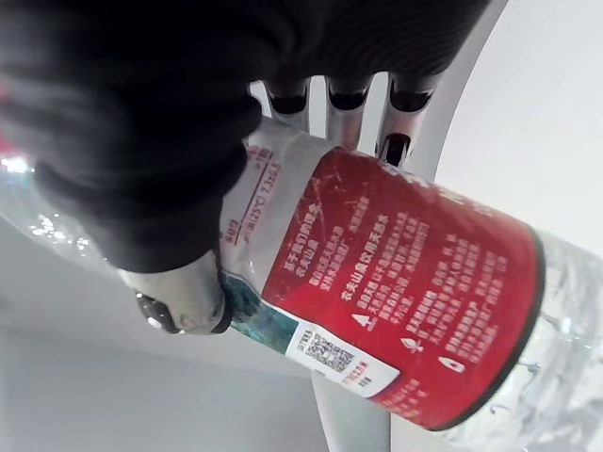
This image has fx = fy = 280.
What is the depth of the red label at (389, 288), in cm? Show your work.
Physical size ≈ 7.5 cm
Endpoints: (282, 243), (522, 345)
Size in pixels = √((522 − 282)² + (345 − 243)²) = 261 px
Distance from the camera = focal length × physical size ÷ size in pixels = 280 × 7.5 ÷ 261 = 8.0 cm
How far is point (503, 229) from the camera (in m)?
0.087
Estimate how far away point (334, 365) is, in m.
0.094
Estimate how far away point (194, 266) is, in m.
0.075
